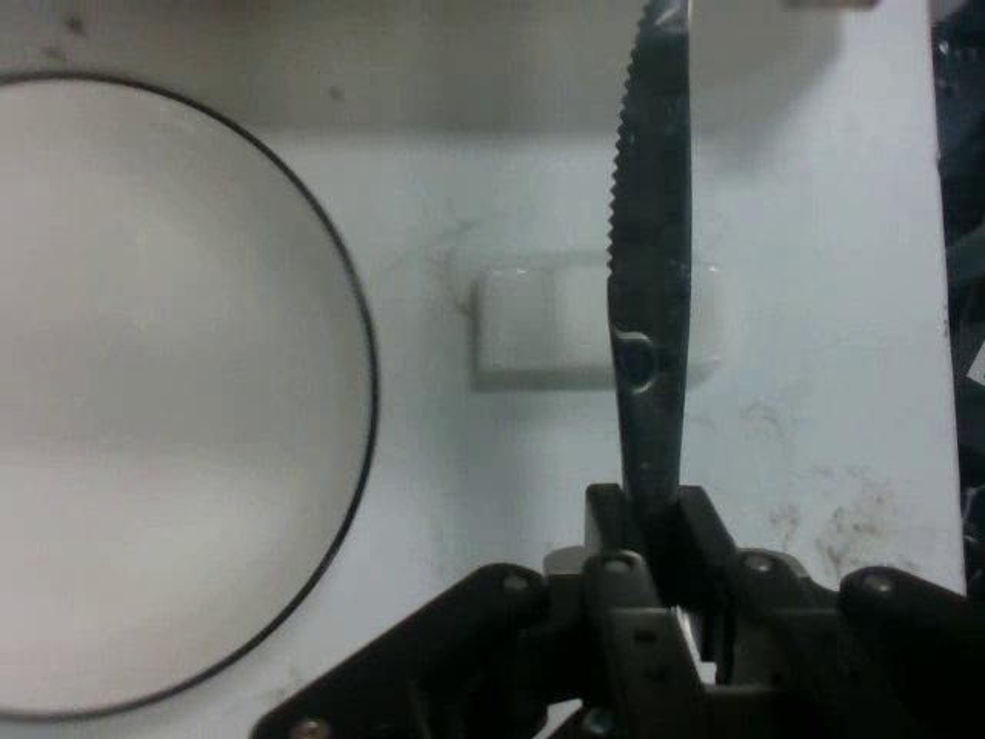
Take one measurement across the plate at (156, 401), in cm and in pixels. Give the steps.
Real span ~ 16.1 cm
Opposite edges: (188, 102), (188, 687)
Apparent span = 687 - 102 = 585 px
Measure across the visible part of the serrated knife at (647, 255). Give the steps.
Real span ~ 1.4 cm
Opposite edges: (610, 255), (691, 255)
Apparent span = 691 - 610 = 81 px
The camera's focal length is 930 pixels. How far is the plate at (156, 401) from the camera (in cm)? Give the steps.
Distance = focal length * real span / apparent span = 930 * 16.1 / 585 = 25.6 cm
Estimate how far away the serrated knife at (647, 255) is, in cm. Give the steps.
Distance = focal length * real span / apparent span = 930 * 1.4 / 81 = 16.1 cm
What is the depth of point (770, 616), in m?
0.12
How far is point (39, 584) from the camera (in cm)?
26.8
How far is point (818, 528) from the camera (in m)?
0.27
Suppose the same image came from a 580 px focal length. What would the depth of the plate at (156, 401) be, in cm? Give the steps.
Distance = focal length * real span / apparent span = 580 * 16.1 / 585 = 16.0 cm
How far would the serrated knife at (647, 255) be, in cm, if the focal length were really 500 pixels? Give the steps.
Distance = focal length * real span / apparent span = 500 * 1.4 / 81 = 8.6 cm
